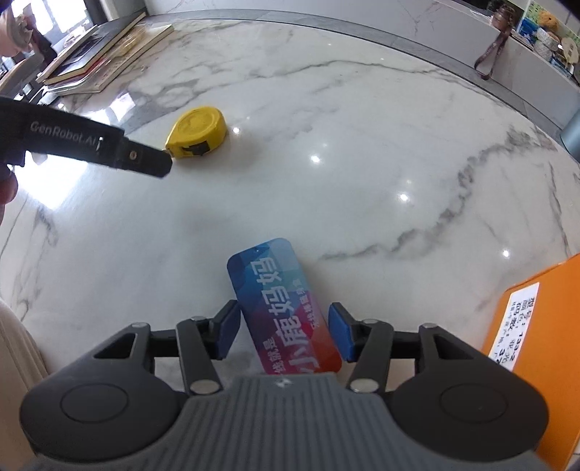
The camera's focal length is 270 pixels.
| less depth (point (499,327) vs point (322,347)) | point (322,347) |
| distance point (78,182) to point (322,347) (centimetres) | 30 |
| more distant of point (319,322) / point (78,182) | point (78,182) |
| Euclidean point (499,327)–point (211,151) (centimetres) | 28 |
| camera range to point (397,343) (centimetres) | 9 |
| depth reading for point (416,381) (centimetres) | 5 |
